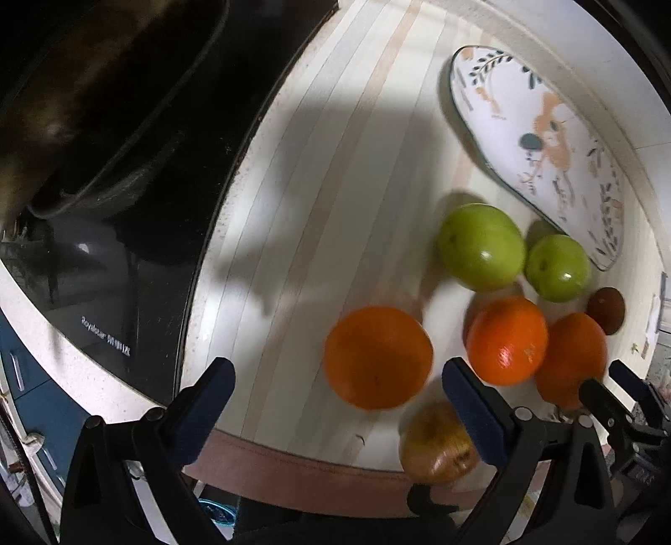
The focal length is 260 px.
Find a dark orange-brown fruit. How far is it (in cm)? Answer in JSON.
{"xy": [378, 354], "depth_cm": 12.6}
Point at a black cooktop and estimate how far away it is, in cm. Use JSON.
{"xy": [122, 254], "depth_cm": 14.1}
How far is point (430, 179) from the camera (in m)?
0.16
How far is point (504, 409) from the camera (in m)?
0.07
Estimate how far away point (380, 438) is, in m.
0.18
